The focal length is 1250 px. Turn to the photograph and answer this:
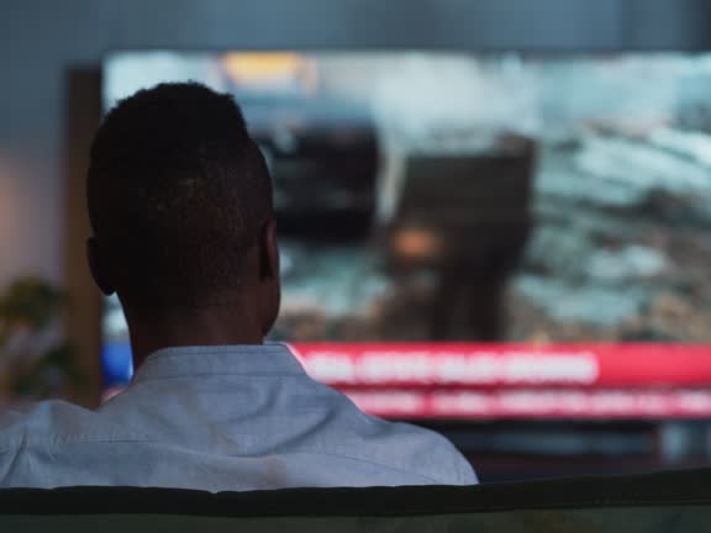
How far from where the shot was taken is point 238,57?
3.96 m

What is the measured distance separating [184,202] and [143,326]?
0.12 m

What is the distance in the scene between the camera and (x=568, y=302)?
3.97 meters

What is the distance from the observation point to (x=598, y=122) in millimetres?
3975

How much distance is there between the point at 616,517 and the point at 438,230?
10.9 ft

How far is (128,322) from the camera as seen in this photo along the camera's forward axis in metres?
1.18

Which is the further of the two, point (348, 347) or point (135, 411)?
point (348, 347)

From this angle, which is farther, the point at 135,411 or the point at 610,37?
the point at 610,37

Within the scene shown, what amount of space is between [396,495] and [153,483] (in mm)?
344

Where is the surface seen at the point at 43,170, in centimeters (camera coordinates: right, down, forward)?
(-106, -33, 425)

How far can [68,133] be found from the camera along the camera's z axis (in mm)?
4231

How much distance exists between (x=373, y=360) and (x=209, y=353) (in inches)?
114

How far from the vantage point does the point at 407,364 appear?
4.00 m

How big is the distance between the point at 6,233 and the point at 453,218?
153cm

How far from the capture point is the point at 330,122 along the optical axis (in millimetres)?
3968

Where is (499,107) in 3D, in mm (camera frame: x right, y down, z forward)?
(456, -503, 3965)

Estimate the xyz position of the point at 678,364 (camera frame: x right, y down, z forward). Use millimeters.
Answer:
(1029, 313, 3989)

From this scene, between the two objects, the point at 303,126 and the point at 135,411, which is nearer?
the point at 135,411

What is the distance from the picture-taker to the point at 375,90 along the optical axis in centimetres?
397

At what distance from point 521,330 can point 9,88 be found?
75.5 inches

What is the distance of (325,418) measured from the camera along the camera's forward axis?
104cm
